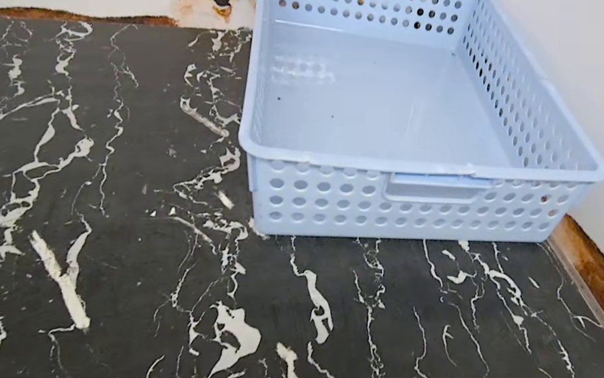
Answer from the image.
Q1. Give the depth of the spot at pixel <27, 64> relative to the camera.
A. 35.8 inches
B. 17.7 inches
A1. B

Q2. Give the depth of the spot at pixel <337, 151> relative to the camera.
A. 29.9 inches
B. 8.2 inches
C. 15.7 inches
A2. C

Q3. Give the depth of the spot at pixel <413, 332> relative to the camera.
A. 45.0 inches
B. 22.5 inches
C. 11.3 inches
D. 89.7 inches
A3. C

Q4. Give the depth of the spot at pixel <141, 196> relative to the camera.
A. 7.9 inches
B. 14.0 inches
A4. B

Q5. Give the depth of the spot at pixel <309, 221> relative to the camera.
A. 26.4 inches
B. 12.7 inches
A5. B

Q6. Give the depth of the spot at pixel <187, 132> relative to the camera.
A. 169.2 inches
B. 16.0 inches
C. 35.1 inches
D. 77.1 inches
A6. B

